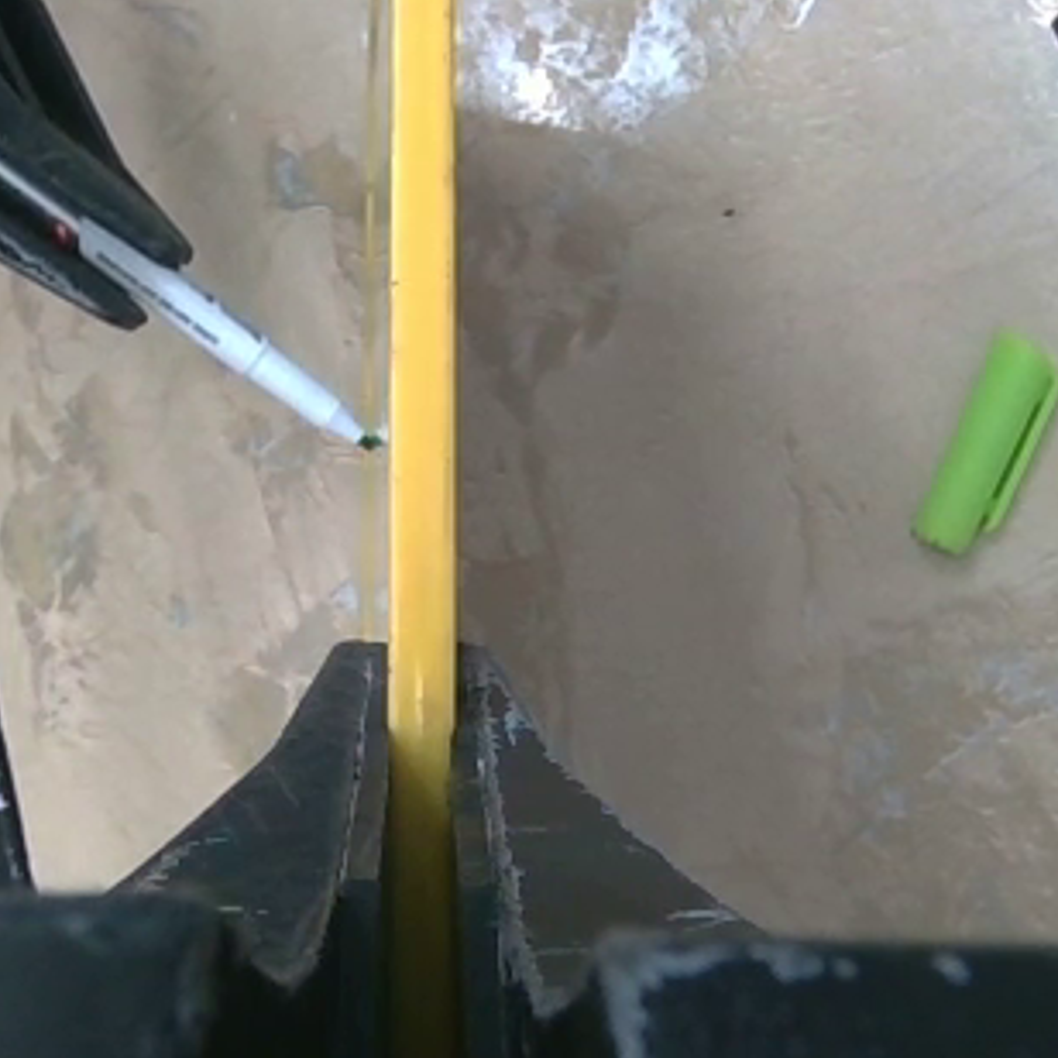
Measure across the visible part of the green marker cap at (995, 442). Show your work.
Actual size ≈ 4.0 cm
Edges: (949, 550), (1036, 348)
Apparent size = sqrt((1036 - 949)^2 + (550 - 348)^2) = 220 px
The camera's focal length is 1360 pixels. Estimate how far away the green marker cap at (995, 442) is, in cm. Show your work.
Depth = focal length * actual size / apparent size = 1360 * 4.0 / 220 = 24.7 cm
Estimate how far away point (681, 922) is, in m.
0.076
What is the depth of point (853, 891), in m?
0.262
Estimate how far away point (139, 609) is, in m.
0.363
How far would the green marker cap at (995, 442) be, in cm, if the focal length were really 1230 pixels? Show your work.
Depth = focal length * actual size / apparent size = 1230 * 4.0 / 220 = 22.4 cm
